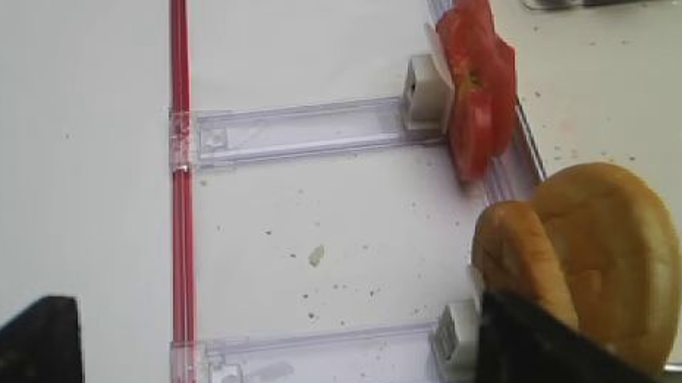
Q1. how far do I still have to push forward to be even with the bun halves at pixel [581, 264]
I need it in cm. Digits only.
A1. 15.0

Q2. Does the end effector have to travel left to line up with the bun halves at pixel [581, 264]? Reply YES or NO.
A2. NO

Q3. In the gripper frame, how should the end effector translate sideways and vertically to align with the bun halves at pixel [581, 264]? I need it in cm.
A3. right 12.2, down 6.6

